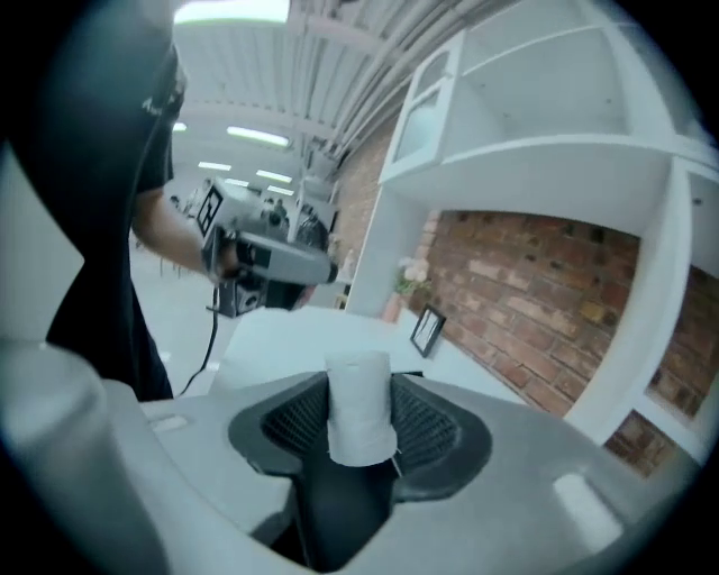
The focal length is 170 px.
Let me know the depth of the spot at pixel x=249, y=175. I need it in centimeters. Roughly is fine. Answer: 369 cm.
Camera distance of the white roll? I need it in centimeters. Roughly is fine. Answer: 9 cm.
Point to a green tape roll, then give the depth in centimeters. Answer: No green tape roll in this image.
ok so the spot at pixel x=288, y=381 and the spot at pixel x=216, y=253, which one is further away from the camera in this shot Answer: The spot at pixel x=216, y=253.
